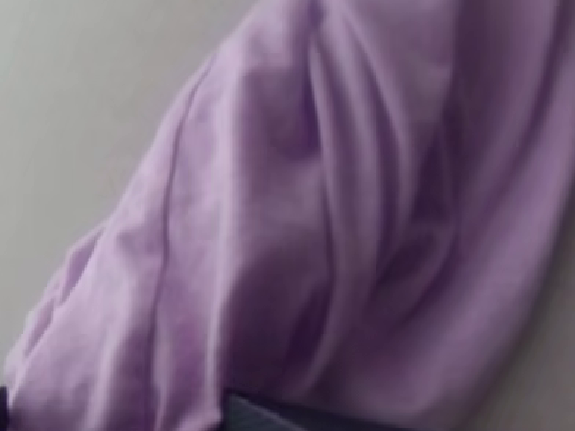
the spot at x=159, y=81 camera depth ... 7.1 in
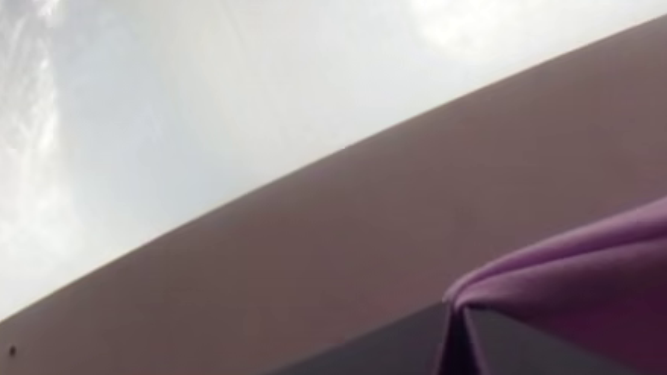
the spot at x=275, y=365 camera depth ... 8.9 in
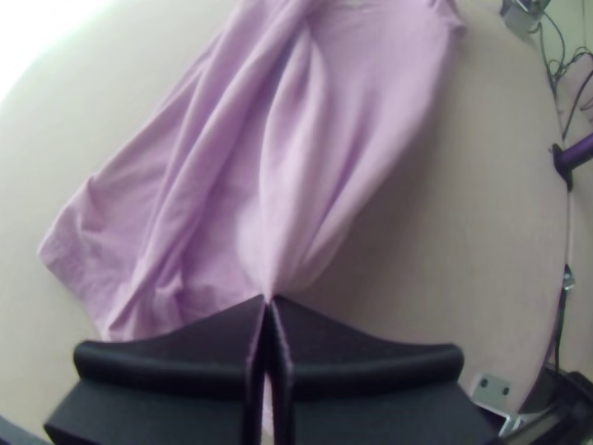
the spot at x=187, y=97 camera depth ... 8.0 in
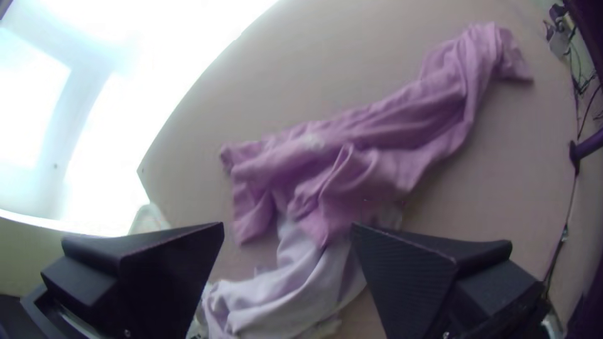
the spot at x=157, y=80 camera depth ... 18.0 in
